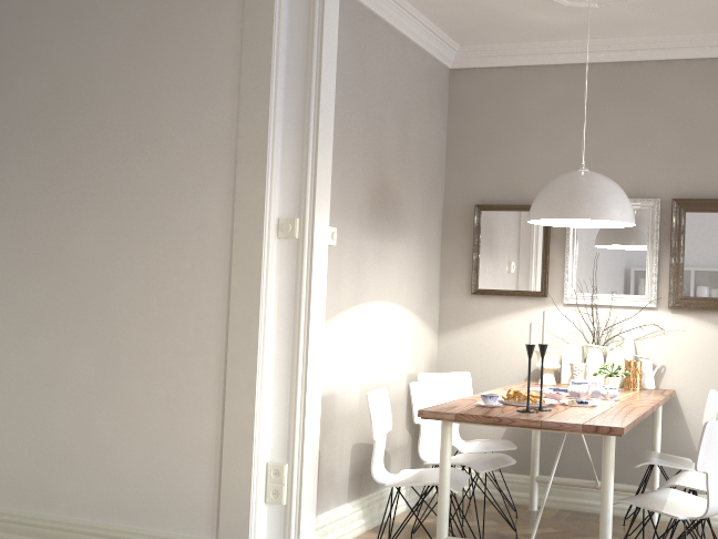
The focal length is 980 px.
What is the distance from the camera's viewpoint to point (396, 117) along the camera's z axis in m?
5.40

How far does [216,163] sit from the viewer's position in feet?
13.8

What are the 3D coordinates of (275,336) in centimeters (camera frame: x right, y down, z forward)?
(-35, 29, 421)

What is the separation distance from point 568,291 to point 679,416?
96 cm

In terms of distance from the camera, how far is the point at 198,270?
13.9 feet

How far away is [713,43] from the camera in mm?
5513

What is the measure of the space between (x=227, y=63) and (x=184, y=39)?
0.82 feet

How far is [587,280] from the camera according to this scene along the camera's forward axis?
5790mm

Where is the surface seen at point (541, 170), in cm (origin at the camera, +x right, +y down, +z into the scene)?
(111, -60, 594)

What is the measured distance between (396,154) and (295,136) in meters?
1.29

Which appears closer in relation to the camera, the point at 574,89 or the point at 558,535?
the point at 558,535

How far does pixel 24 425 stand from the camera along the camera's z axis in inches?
179

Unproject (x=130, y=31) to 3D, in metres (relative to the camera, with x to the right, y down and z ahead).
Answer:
(-1.01, -1.05, 4.42)

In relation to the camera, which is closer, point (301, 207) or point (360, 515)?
point (301, 207)

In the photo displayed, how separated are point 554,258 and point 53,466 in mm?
3054

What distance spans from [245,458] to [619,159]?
9.78 ft

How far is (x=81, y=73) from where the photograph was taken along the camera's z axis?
14.8 feet

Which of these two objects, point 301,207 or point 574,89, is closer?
point 301,207

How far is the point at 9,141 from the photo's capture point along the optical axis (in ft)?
15.3

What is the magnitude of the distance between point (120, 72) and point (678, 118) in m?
3.15

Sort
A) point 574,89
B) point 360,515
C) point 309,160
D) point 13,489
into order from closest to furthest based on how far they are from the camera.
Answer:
point 309,160 → point 13,489 → point 360,515 → point 574,89

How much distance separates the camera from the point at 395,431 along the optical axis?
18.1 feet

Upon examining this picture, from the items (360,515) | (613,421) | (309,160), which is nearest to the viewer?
(613,421)
